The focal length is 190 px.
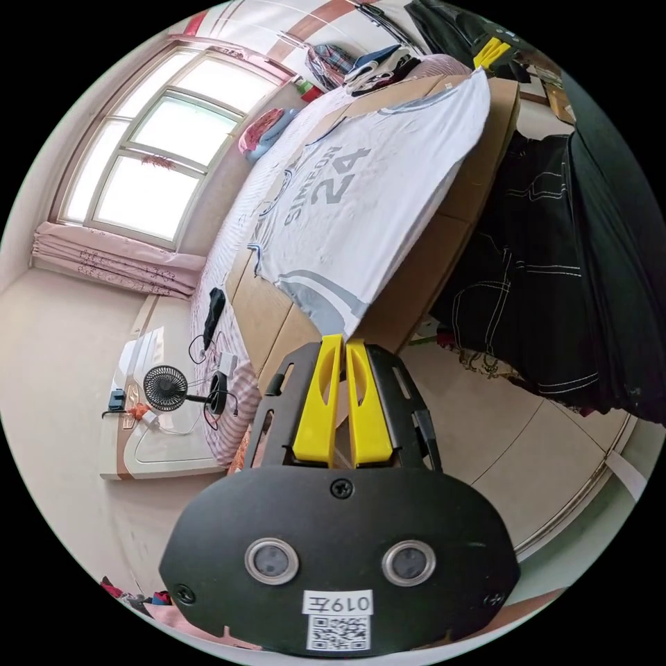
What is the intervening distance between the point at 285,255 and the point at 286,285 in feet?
0.343

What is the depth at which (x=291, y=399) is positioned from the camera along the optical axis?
0.080 metres

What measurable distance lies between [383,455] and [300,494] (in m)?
0.032

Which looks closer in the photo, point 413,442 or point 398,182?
point 413,442

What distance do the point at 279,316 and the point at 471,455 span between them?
0.860 meters

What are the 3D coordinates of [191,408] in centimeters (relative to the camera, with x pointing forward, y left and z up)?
(78.1, 72.1, -34.9)

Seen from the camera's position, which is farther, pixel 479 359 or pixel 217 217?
pixel 217 217

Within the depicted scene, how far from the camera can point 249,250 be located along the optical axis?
707 mm

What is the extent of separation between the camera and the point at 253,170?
54.08 inches

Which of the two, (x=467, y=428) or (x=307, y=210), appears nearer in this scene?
(x=307, y=210)

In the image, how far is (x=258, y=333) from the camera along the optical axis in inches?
19.32

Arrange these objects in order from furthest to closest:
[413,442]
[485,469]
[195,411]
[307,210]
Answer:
[195,411]
[485,469]
[307,210]
[413,442]

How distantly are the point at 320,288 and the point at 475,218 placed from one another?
256 mm

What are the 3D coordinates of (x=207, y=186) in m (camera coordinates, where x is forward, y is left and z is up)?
(1.409, 1.350, 1.592)

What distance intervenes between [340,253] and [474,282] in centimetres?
21.1

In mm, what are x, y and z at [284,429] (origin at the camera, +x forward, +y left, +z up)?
(69, 19, -35)

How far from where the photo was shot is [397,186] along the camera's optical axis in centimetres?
24.9

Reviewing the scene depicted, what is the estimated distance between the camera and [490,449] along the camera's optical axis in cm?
53.7

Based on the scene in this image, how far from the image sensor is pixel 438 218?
0.657 feet

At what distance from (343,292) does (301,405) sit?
0.789 feet

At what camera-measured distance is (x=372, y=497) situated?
0.044 metres

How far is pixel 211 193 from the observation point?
57.87 inches

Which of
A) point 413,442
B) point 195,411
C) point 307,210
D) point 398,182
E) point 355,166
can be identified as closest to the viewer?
point 413,442
